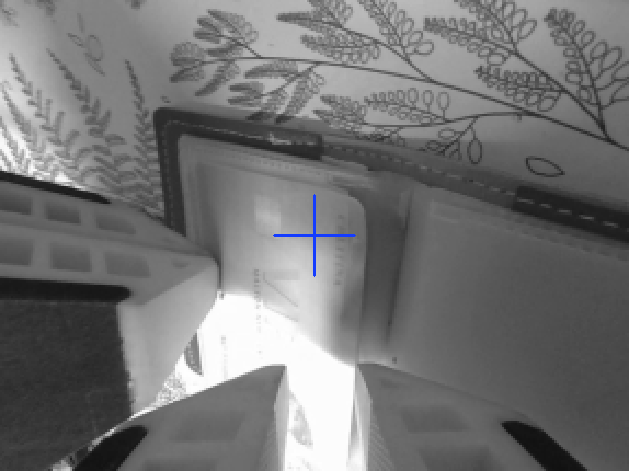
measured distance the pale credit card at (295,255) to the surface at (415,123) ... 4.2 cm.
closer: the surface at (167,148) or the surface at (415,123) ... The surface at (415,123).
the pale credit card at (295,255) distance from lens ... 9.6 cm.
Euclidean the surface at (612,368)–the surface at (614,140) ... 4.0 cm.
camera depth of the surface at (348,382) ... 10.0 cm.
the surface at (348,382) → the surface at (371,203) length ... 4.9 cm.
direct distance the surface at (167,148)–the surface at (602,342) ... 11.7 cm.
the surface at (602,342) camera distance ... 6.7 cm.
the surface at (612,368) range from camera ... 6.8 cm.
